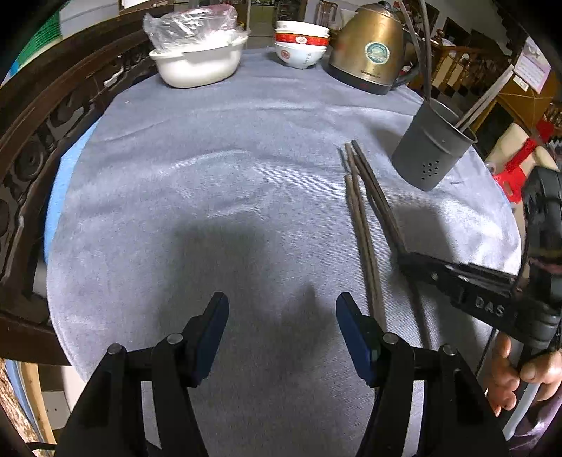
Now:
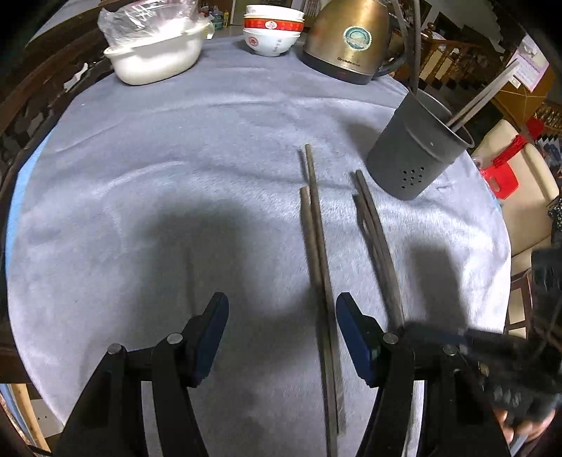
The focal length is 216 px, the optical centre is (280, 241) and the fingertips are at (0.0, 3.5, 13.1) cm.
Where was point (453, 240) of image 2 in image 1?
[467, 226]
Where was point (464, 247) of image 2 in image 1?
[476, 232]
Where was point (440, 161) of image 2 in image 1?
[451, 155]
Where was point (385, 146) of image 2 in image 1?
[406, 146]
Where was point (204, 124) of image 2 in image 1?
[257, 123]
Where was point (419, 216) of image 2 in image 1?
[436, 203]
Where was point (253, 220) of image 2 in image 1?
[310, 198]
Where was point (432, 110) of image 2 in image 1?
[443, 115]
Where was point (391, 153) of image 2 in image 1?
[412, 151]
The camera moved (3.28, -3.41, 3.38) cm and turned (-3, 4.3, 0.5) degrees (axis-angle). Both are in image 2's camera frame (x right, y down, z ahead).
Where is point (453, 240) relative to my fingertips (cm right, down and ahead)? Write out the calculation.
In image 1: (467, 226)
Lens distortion: too large to triangulate
Depth: about 20.1 cm
Right of the camera: about 21.2 cm
Down from the camera: about 0.0 cm
From the fingertips = (right, down, depth) - fingertips = (21.2, 0.0, 20.1) - (0.0, 3.5, 13.1) = (21.2, -3.5, 7.0) cm
Between the fingers? no
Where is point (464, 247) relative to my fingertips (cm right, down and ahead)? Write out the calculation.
In image 1: (476, 232)
Lens distortion: too large to triangulate
Depth: about 20.2 cm
Right of the camera: about 23.6 cm
Down from the camera: about 0.8 cm
From the fingertips = (right, down, depth) - fingertips = (23.6, 0.8, 20.2) - (0.0, 3.5, 13.1) = (23.6, -2.7, 7.1) cm
Between the fingers? no
